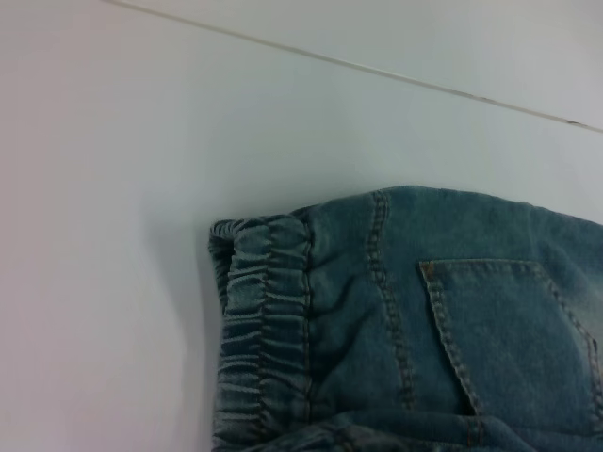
Estimate the camera's range to the spot at (118, 121).
Maybe 289 mm.
Can you tell if the pocket at (508, 330) is closer to the camera than the spot at (154, 140)?
No
The spot at (40, 263) or the spot at (48, 20): which one is farther away from the camera?
It's the spot at (48, 20).
Does the gap between the lens and the waistband at (264, 320) exceed 100 mm?
Yes
From where this photo was taken, how far away is the spot at (423, 399)?
300 mm from the camera.
Give me the range from the camera to the spot at (367, 252).
Close to 322 mm.
Tell me how far into the scene the spot at (126, 147) sits, measured from the camera.
The camera is 287 mm from the spot at (126, 147).
Please compute the straight-line distance between the pocket at (508, 330) and the waistband at (264, 320).
Straight line: 168 mm.
